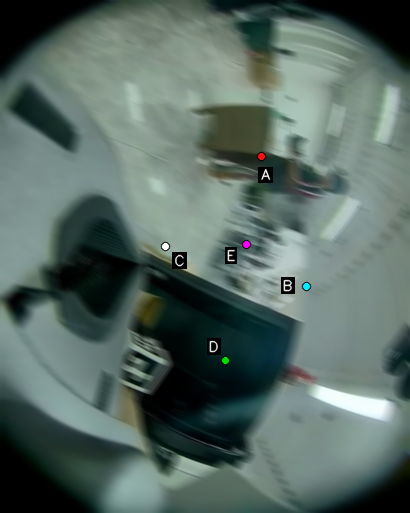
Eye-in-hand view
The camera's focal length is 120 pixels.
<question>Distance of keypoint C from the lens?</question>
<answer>130 centimetres</answer>
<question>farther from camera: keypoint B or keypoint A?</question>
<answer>Keypoint B</answer>
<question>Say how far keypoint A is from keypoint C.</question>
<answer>147 centimetres</answer>
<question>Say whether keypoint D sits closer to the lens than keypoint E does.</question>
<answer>Yes</answer>
